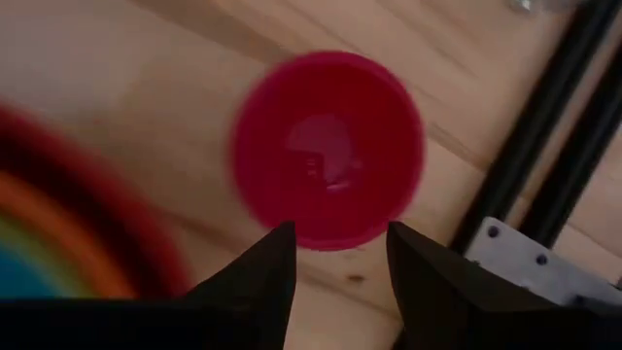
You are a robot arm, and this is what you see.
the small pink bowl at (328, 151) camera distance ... 20.8 cm
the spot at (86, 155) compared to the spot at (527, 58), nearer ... The spot at (86, 155)
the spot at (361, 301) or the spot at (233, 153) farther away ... The spot at (361, 301)
